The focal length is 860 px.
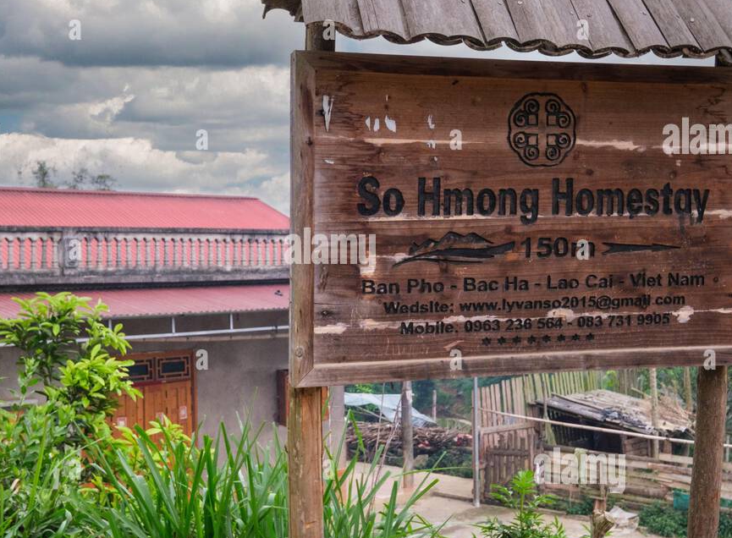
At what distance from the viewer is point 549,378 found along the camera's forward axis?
13.0 meters

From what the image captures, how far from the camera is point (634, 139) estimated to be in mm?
2806

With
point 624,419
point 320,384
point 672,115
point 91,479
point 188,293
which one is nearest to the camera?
point 320,384

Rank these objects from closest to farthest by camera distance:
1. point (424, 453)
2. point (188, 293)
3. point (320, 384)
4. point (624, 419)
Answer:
point (320, 384), point (188, 293), point (624, 419), point (424, 453)

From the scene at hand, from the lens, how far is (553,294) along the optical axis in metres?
2.74

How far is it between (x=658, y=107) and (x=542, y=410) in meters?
10.2

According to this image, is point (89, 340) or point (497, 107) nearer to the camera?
point (497, 107)

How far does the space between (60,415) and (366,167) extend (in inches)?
73.3

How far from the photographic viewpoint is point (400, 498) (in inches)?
438

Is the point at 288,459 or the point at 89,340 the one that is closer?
the point at 288,459

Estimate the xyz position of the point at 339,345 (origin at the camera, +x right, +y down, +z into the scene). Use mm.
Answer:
(-76, 221, 2459)

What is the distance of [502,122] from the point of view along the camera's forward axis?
2649 millimetres

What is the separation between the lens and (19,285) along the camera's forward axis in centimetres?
864

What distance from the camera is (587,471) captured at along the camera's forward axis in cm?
1126

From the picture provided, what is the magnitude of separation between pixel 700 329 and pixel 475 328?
0.85m

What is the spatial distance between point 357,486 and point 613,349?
1007 millimetres

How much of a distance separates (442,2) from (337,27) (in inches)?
14.2

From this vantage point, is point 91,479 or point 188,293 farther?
point 188,293

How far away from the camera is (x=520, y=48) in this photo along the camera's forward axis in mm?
2445

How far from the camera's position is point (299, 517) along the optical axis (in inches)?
95.5

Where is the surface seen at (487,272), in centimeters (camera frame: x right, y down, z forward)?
(37, 1, 265)

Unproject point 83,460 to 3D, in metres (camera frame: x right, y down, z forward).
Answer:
(-1.30, 0.88, 3.85)

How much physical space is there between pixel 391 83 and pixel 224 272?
25.9 ft
